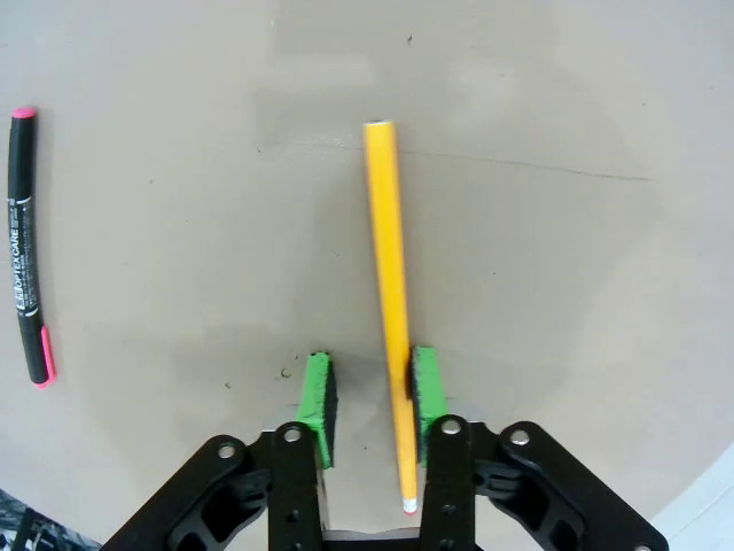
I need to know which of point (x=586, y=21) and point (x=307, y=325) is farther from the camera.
Point (x=307, y=325)
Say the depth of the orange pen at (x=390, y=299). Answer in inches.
Approximately 5.2 in
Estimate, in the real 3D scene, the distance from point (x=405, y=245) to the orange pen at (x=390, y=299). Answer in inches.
Approximately 0.7 in
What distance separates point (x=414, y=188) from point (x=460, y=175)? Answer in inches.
Approximately 0.6 in
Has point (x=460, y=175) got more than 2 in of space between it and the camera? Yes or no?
Yes
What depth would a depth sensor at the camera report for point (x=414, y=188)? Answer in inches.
Approximately 4.7 in
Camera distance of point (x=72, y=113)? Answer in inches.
Approximately 4.1 in
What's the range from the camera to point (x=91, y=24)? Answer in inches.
Approximately 3.5 in
